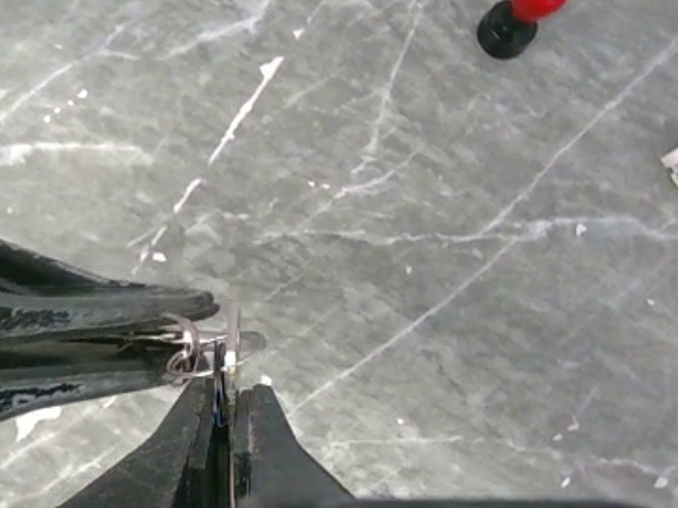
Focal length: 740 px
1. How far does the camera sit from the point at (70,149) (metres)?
about 0.504 m
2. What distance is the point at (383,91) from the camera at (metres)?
about 0.570 m
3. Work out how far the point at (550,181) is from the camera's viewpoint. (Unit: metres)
about 0.586 m
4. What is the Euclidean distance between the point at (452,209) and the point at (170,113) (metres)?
about 0.217 m
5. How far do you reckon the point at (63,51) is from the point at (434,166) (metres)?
about 0.281 m
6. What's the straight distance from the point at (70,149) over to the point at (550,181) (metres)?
about 0.356 m
